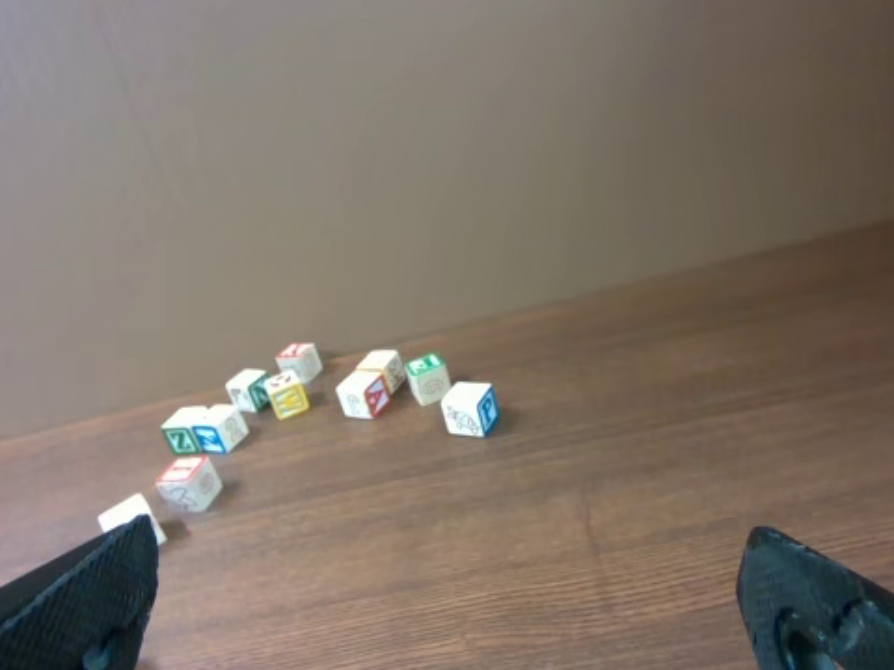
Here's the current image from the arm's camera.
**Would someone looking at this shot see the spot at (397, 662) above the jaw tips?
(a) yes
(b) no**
b

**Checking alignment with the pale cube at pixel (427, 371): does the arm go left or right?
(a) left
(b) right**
a

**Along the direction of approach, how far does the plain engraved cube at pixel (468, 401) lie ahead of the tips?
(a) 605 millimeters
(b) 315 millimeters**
b

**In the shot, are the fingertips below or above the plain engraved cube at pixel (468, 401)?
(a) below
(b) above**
a

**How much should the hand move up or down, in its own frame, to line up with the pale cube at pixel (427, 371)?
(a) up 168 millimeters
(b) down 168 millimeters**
b

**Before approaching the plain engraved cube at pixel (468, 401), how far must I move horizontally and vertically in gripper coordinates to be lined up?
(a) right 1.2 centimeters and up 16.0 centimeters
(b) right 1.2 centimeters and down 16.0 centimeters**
b

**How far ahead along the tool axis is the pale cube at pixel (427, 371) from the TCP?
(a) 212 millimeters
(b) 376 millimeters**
b

